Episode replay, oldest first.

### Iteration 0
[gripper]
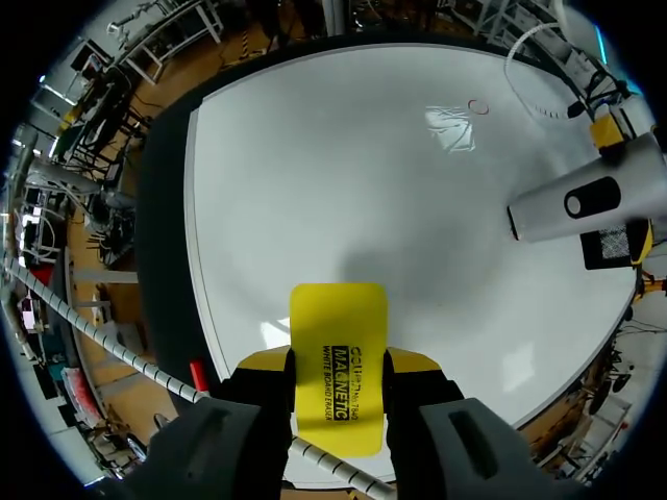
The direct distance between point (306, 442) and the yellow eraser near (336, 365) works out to 2in.
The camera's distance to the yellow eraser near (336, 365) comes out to 4in.
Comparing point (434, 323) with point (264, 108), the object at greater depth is point (264, 108).

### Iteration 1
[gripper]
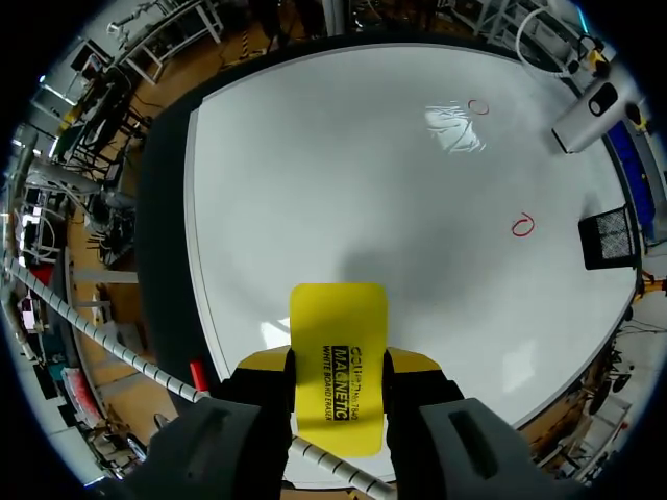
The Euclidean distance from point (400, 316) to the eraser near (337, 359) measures 4in.
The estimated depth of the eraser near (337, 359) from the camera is 4in.

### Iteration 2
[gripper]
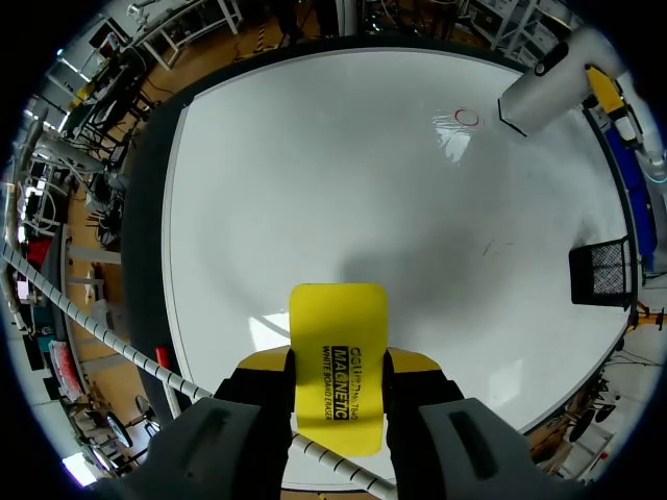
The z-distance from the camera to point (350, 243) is 7in.
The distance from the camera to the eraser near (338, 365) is 4in.
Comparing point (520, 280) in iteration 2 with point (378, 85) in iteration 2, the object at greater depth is point (378, 85) in iteration 2.
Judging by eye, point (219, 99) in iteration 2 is 9in from the camera.
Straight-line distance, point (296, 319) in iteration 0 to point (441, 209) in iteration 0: 6in.
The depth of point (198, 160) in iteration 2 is 8in.
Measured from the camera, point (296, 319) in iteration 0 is 4in away.
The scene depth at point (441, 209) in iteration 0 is 7in.
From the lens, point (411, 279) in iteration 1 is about 7in away.
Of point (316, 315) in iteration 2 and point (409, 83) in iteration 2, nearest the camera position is point (316, 315) in iteration 2.
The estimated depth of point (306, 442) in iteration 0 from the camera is 3in.
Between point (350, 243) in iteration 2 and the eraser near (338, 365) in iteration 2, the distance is 4in.
